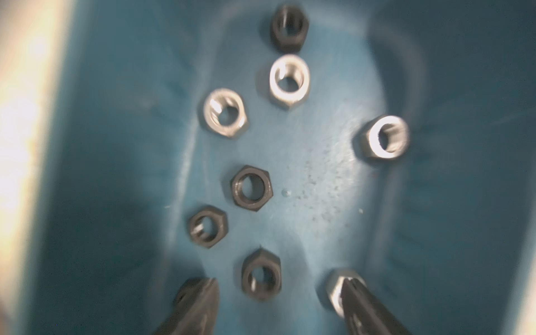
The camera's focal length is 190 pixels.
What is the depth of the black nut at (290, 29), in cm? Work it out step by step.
Actual size ≈ 2.1 cm
Edge pixels: (271, 25), (307, 34)
Apparent size = √((307 - 271)² + (34 - 25)²) = 37 px
Distance = focal length × actual size / apparent size = 190 × 2.1 / 37 = 10.8 cm
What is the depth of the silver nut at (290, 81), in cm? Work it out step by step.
Actual size ≈ 2.3 cm
Edge pixels: (269, 81), (310, 81)
Apparent size = 310 - 269 = 41 px
Distance = focal length × actual size / apparent size = 190 × 2.3 / 41 = 10.7 cm
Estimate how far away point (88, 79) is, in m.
0.062
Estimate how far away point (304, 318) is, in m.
0.125
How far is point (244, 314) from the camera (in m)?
0.123
